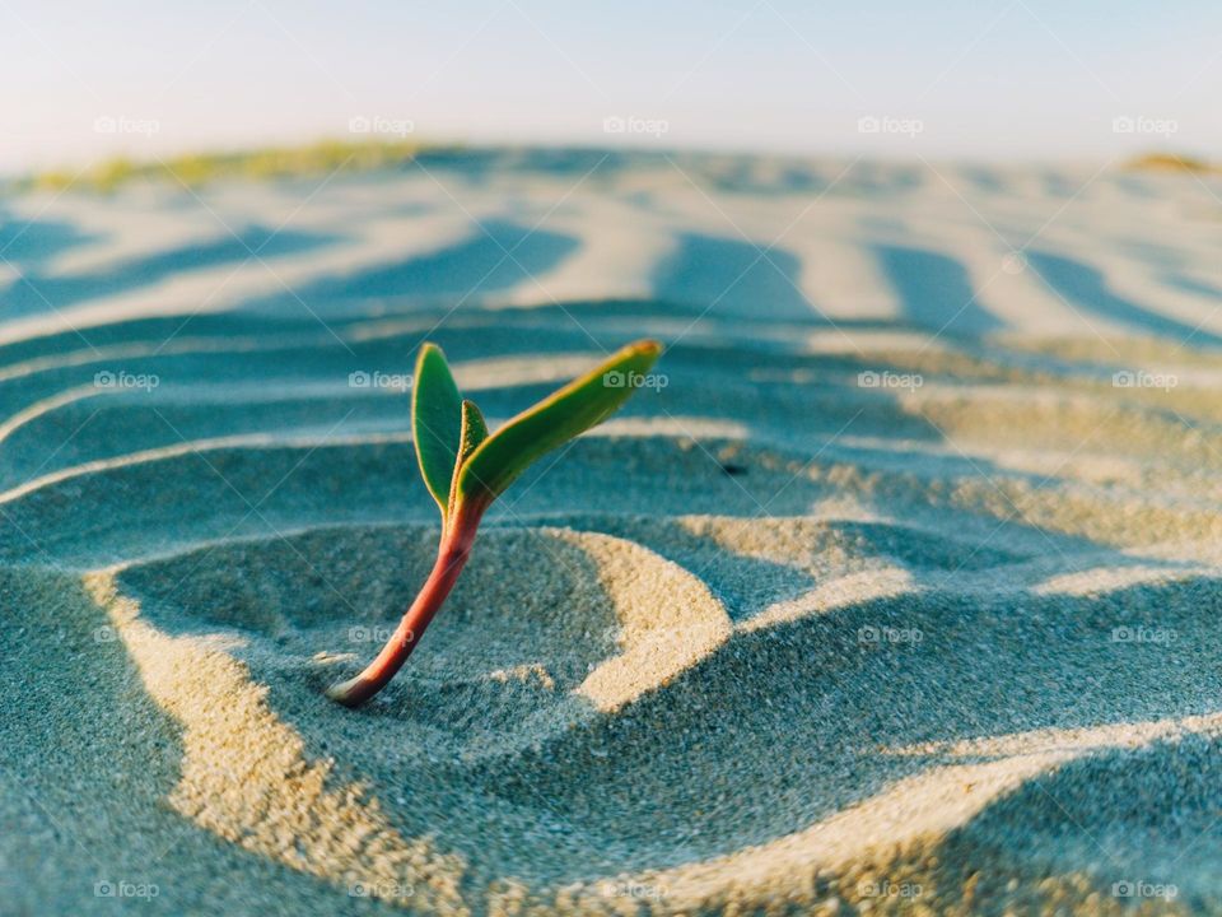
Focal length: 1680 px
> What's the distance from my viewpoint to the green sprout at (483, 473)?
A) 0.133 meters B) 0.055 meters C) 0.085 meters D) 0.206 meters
D
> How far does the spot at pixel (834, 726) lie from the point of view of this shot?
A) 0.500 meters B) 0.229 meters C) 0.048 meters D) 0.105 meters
B
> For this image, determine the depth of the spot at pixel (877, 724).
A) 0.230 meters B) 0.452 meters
A
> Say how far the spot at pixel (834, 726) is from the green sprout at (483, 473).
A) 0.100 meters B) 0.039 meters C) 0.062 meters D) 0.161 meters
C
